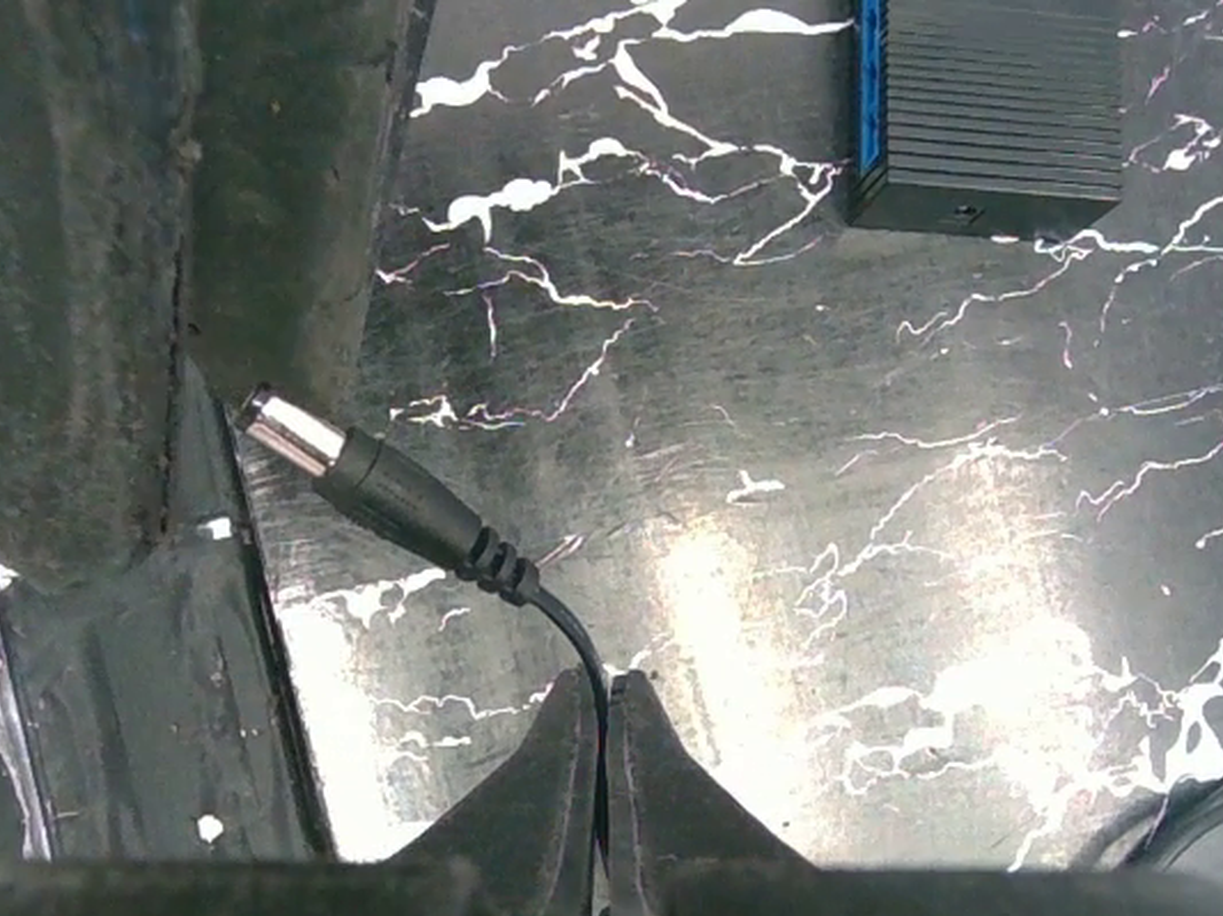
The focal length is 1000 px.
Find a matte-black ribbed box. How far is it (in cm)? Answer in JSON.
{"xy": [990, 79], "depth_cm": 25.9}
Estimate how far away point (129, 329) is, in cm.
7.1
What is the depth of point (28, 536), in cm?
7.6
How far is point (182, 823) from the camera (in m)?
0.255
